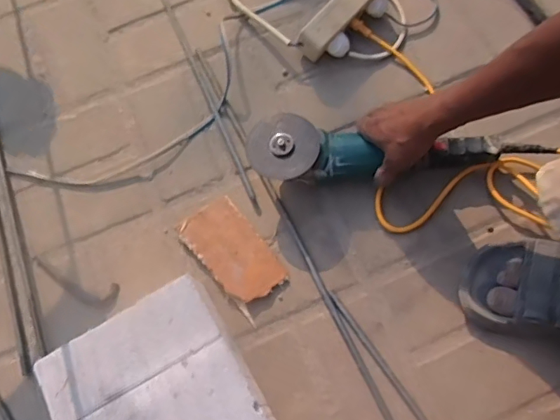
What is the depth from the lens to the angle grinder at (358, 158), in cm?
65.8
